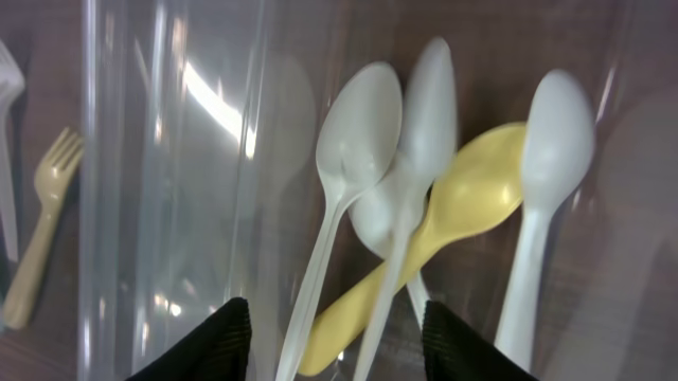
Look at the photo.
* **the white plastic spoon near (427, 146) approach depth from the jaw tips:** 6.6 centimeters
* **up/down move to align with the white plastic spoon near (427, 146) (tool frame):** up: 2.8 centimeters
* **Gripper-view vertical move to the white fork near (17, 85):** up
* **the white plastic spoon near (427, 146) horizontal side vs hand:** right
